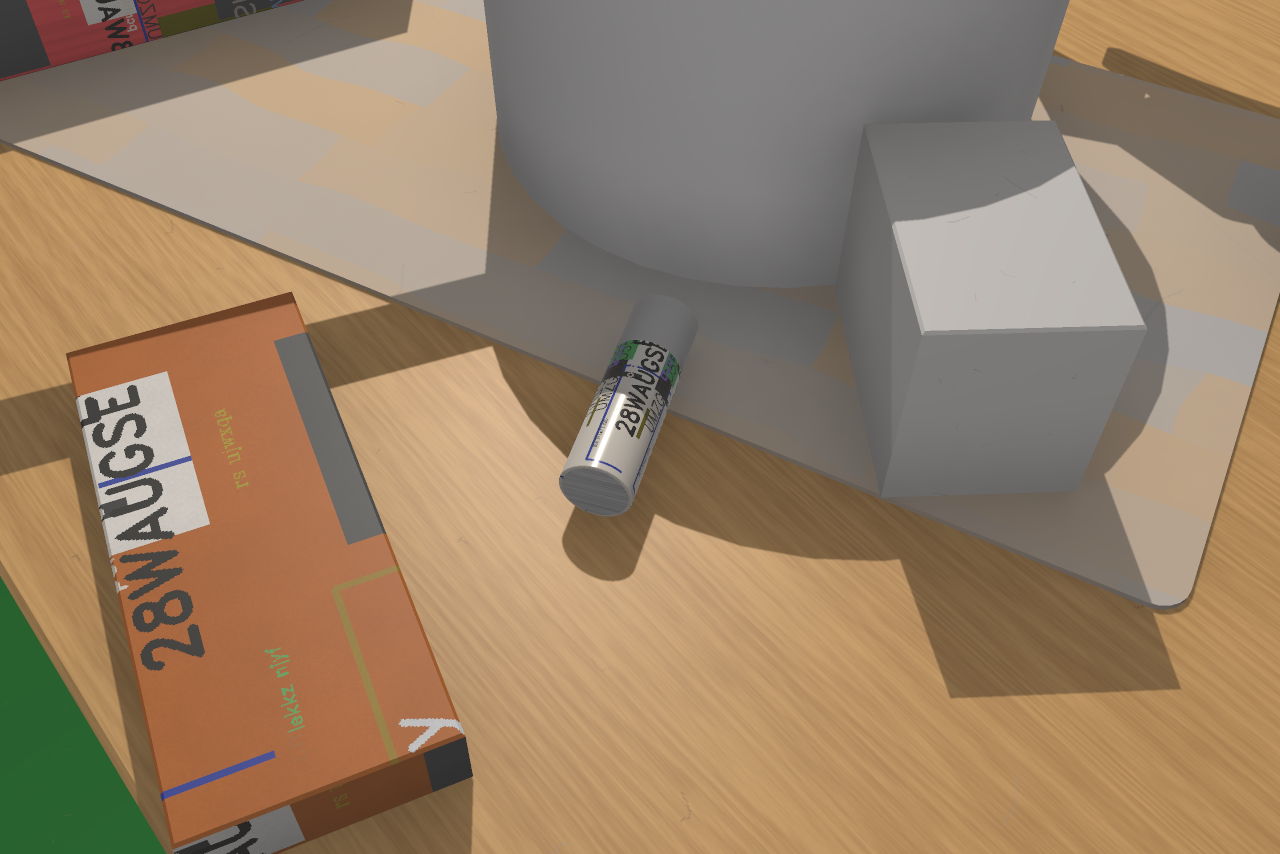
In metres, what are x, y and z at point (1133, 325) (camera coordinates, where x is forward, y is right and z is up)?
(0.313, 0.121, 0.025)

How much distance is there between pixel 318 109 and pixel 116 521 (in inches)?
8.16

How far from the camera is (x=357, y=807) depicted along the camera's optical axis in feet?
0.958

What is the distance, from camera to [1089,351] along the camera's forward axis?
31.8 cm

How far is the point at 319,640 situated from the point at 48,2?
0.998 ft

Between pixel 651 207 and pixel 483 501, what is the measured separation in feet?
0.361

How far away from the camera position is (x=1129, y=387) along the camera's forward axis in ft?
1.278

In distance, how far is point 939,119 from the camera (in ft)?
1.238

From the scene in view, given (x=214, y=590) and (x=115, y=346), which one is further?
(x=115, y=346)

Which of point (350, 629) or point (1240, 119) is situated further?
point (1240, 119)

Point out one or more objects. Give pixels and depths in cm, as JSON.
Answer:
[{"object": "battery", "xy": [629, 407], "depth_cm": 35.3}]

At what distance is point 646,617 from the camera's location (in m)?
0.335

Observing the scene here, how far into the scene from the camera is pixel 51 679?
119.7cm

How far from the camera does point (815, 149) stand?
1.224ft

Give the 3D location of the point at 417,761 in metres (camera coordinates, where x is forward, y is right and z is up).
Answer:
(0.288, -0.050, -0.075)

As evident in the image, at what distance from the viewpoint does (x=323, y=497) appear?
33.2 cm

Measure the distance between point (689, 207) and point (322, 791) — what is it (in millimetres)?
206

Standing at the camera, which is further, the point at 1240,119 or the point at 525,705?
the point at 1240,119
